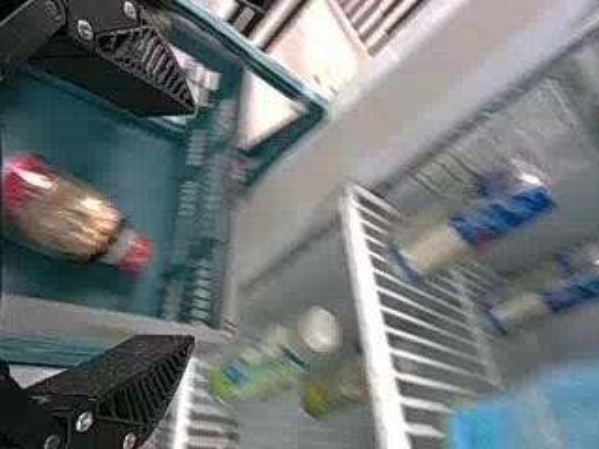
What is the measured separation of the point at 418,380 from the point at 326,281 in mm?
223

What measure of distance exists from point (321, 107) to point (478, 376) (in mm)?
266

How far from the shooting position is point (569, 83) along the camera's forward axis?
1.006 feet

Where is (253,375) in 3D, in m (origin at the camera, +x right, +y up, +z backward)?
(-0.047, -0.160, -0.438)

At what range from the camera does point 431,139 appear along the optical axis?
34.7 centimetres

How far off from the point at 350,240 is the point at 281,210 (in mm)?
104

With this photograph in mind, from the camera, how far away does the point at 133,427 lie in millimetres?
144

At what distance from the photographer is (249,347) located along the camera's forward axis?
443 mm

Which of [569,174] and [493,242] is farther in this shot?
[569,174]

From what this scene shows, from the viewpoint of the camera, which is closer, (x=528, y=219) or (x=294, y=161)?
(x=528, y=219)

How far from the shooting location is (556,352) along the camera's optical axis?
0.469 metres

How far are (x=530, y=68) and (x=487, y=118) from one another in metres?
0.050

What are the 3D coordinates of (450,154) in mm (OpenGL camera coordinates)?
(138, 64, -360)

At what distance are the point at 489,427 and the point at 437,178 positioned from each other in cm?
22.4

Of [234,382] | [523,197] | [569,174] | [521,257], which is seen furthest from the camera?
[521,257]

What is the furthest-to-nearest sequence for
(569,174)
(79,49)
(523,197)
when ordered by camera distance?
1. (569,174)
2. (523,197)
3. (79,49)

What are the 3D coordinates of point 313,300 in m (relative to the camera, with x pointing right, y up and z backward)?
(0.019, -0.098, -0.528)

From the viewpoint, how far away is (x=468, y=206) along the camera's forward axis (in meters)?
0.294

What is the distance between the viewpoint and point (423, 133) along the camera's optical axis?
0.343 metres

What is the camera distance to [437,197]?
0.404m

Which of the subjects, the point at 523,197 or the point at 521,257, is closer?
the point at 523,197

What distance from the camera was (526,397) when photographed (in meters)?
0.230

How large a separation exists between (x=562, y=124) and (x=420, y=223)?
162mm
